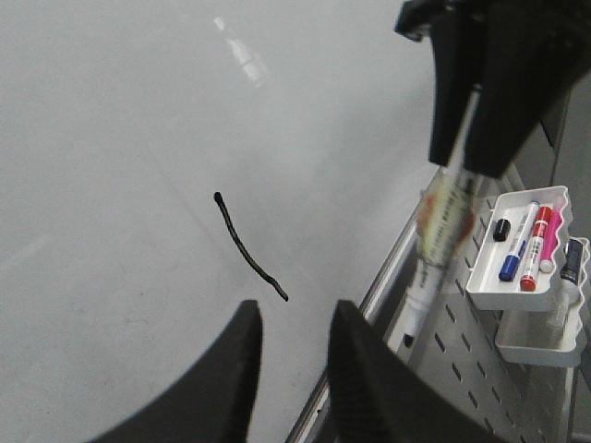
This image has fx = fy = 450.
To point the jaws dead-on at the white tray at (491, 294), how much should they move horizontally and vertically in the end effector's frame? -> right: 21.8 cm; down: 19.7 cm
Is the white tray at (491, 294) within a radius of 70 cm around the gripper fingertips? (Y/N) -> Y
